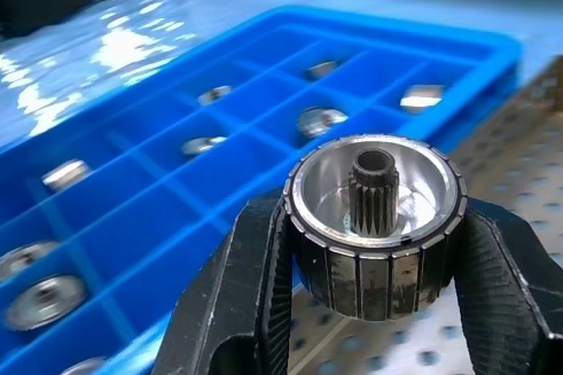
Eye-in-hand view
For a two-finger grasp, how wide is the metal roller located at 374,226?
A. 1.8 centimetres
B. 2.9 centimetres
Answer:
B
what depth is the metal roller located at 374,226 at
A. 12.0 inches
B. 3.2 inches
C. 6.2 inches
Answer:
B
